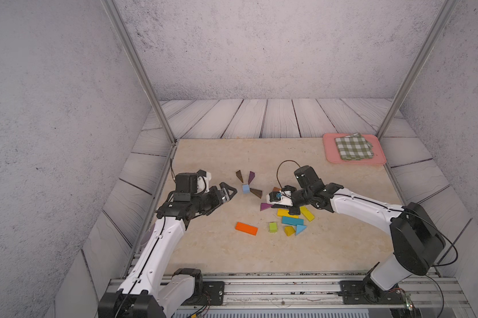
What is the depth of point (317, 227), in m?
0.905
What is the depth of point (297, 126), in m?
1.208
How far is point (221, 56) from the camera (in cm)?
92.1
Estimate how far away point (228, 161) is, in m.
1.143
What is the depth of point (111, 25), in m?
0.795
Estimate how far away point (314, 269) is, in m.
0.801
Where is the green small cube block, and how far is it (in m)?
(273, 227), 0.880 m
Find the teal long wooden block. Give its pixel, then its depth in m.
(287, 220), 0.919 m
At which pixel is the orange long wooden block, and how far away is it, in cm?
(240, 227), 91.5 cm
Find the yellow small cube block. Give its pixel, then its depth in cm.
(289, 231), 87.4 cm
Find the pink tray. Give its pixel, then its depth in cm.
(330, 147), 119.9 cm
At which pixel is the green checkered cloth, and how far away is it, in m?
(353, 146), 1.180 m
